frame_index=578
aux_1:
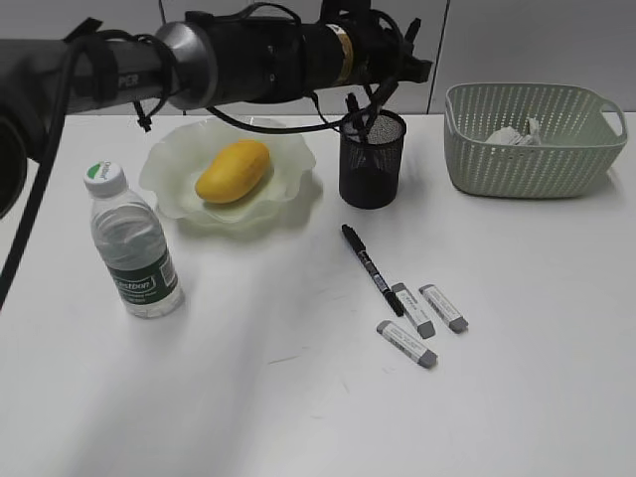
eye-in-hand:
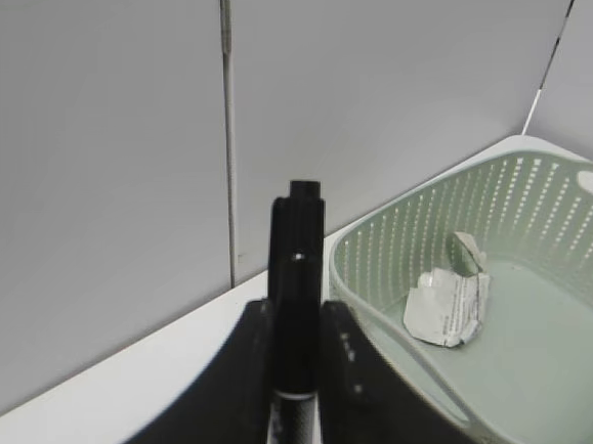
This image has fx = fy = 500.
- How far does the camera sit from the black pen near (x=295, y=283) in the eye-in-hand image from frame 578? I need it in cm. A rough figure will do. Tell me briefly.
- I'd estimate 11 centimeters.
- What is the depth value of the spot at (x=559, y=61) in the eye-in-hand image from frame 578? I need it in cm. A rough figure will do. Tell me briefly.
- Close to 54 centimeters.
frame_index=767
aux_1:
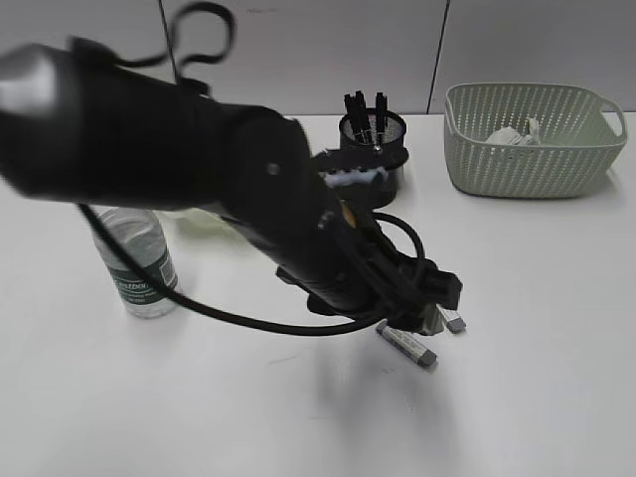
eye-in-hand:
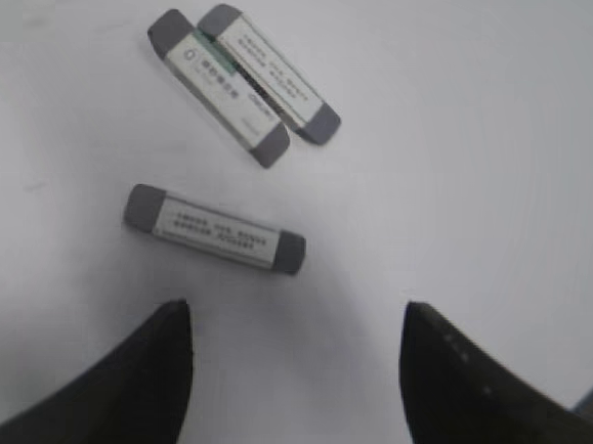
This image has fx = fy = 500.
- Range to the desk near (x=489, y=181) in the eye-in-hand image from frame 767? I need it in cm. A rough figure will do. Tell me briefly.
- I'd say 23 centimeters.
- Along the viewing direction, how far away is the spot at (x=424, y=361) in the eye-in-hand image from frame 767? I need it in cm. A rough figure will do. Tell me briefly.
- The camera is 10 centimeters from the spot at (x=424, y=361) in the eye-in-hand image from frame 767.
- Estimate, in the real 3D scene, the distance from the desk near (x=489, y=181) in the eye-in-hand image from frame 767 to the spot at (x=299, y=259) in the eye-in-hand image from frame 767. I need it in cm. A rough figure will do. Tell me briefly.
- 10 centimeters or so.
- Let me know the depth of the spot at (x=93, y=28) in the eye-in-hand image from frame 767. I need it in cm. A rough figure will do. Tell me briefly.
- Depth: 17 centimeters.
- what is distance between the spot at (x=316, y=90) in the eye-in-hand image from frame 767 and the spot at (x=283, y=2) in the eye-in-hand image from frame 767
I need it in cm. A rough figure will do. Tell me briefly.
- About 4 centimeters.
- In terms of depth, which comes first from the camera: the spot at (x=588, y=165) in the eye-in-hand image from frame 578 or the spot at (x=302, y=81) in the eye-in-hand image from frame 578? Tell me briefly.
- The spot at (x=302, y=81) in the eye-in-hand image from frame 578 is the nearer one.
